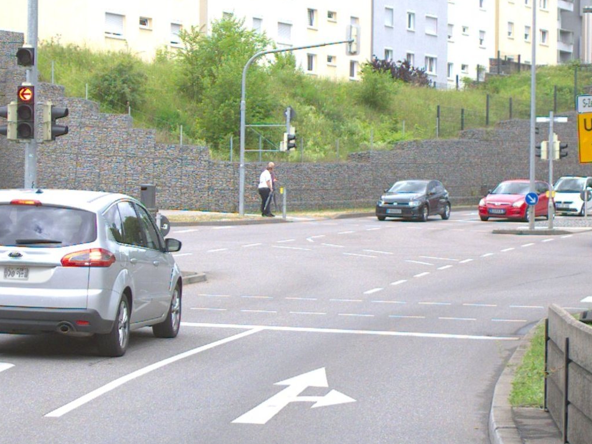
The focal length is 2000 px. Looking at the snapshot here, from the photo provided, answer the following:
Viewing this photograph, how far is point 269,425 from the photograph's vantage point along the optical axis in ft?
47.7

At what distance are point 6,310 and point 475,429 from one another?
6007 mm

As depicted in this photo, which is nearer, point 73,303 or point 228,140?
point 73,303

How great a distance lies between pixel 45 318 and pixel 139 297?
1.09 metres

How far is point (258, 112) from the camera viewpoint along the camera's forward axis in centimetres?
7355

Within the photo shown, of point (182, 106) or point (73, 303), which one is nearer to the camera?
point (73, 303)

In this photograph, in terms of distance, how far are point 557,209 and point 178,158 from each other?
1380cm

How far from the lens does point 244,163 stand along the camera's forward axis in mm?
70892

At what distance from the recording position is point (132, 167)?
231 feet

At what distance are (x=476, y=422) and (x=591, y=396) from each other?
3425mm

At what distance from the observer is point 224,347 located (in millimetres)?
21806

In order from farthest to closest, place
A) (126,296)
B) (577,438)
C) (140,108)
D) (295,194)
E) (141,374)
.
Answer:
(140,108), (295,194), (126,296), (141,374), (577,438)

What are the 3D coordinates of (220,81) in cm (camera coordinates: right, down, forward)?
(-296, -546, 7851)

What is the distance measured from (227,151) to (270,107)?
6489 millimetres

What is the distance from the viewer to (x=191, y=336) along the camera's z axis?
74.1 ft

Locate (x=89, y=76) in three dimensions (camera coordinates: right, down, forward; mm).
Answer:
(-7639, -5330, 73790)

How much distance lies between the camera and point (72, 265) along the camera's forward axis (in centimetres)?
1907

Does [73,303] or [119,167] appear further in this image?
[119,167]

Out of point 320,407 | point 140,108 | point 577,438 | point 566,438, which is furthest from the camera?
point 140,108

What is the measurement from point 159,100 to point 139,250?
2123 inches

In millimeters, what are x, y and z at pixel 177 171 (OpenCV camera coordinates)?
(-4172, -1777, 70385)

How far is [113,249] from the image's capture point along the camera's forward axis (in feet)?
63.1

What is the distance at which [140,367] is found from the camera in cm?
1874
